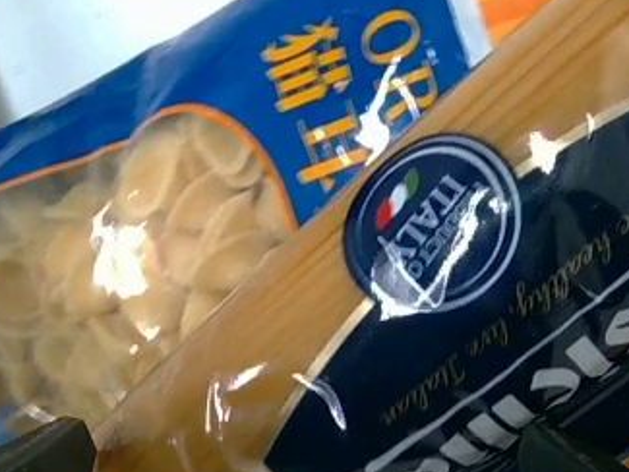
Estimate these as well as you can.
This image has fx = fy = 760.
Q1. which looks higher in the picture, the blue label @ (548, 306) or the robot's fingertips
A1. the blue label @ (548, 306)

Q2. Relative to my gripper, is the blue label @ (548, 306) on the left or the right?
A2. right

